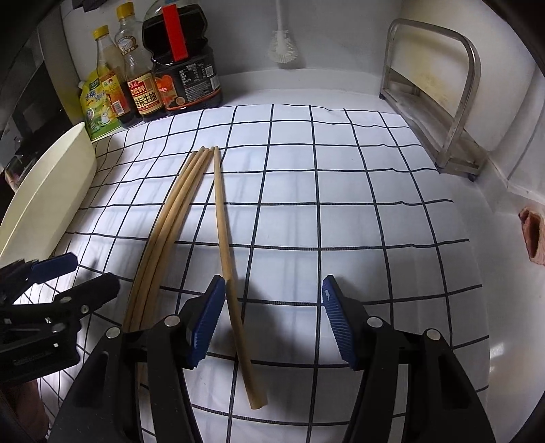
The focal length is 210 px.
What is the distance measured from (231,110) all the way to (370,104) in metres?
0.228

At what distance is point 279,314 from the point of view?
0.123 metres

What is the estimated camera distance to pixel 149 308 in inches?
4.96

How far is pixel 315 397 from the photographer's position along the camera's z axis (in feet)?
0.304

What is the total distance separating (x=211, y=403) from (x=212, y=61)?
0.396 meters

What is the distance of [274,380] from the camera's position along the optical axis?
101 mm

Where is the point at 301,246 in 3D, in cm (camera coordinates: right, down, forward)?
(1.9, 1.0, 14.6)

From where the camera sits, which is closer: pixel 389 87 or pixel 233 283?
pixel 233 283

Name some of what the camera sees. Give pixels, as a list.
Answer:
- white brush [283, 44]

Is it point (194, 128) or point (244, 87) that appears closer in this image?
point (194, 128)

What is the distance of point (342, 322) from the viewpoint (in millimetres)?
82

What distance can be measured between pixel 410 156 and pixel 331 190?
103 millimetres

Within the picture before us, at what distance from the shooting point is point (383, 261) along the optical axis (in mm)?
129

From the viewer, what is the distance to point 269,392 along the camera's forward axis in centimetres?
9.7

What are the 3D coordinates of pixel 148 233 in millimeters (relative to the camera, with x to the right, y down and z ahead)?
(-112, 1, 163)

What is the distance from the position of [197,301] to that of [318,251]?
8.6 cm

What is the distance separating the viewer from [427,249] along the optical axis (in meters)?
0.125

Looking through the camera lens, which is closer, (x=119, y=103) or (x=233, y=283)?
(x=233, y=283)
